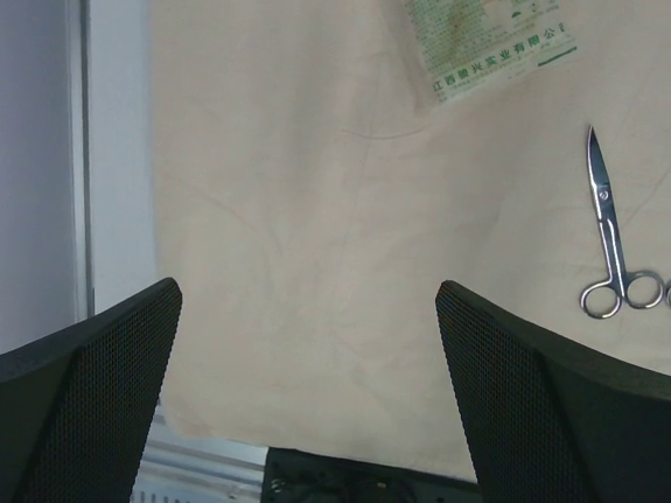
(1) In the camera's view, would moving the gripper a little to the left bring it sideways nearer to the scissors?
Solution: No
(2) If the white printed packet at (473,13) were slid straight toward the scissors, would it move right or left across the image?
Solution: Right
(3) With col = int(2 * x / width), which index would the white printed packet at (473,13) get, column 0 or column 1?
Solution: Column 1
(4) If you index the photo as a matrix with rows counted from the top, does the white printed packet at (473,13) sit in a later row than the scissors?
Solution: No
